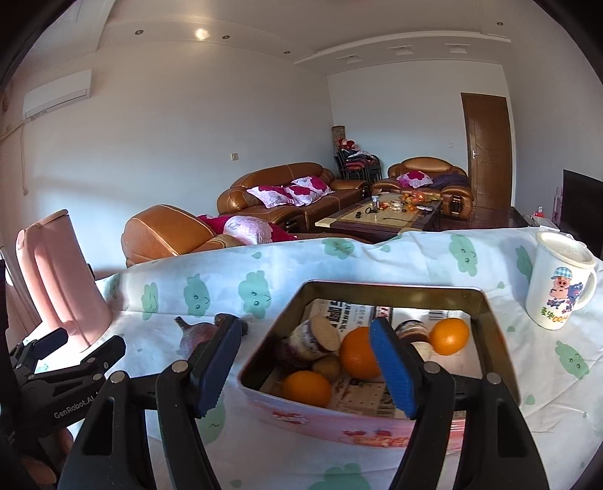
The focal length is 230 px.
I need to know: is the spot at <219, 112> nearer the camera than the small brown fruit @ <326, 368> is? No
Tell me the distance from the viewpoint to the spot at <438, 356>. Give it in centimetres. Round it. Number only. 18
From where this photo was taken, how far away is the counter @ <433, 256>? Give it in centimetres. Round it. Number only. 26
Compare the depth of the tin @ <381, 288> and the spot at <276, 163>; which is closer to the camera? tin @ <381, 288>
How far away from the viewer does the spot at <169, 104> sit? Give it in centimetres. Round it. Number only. 176
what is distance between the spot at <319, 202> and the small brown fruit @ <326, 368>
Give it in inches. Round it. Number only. 102
